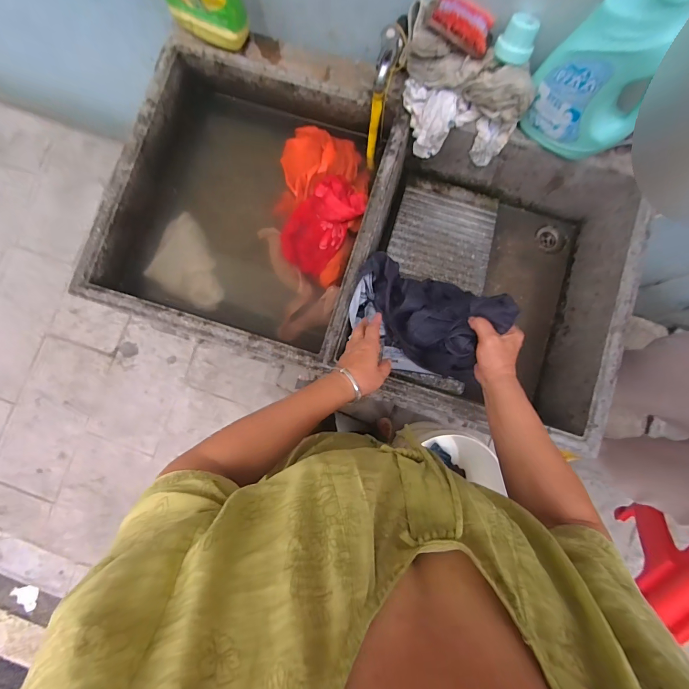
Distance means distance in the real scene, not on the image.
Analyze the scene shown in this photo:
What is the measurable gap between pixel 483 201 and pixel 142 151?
2.378ft

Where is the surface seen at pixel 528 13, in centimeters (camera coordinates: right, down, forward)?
(28.5, -51.1, 52.5)

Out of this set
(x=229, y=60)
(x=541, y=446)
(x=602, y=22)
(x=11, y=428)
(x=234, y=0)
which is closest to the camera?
(x=541, y=446)

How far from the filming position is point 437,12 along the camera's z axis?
522 mm

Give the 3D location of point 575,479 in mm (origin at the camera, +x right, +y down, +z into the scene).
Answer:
(265, 155, 390)

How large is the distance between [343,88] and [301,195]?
0.210 metres

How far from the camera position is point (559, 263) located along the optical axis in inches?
31.56

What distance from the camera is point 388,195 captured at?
0.662 m

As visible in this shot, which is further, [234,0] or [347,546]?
[234,0]

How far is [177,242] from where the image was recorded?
2.441 ft

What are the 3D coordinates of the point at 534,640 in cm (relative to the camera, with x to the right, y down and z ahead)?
(10.6, 16.6, 19.0)

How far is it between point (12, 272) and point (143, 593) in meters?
1.822

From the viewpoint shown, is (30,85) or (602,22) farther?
(30,85)

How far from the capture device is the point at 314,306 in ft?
2.336

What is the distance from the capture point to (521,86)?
0.559 meters

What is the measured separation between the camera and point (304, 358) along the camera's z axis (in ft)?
1.981

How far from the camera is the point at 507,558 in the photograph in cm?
22.9

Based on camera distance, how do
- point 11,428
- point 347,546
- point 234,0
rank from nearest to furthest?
point 347,546, point 234,0, point 11,428

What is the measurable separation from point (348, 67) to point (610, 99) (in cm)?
45.7

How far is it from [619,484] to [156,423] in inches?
59.92

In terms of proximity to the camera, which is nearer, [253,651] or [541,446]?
[253,651]

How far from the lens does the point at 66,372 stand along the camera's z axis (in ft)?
4.556

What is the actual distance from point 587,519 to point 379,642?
12.23 inches
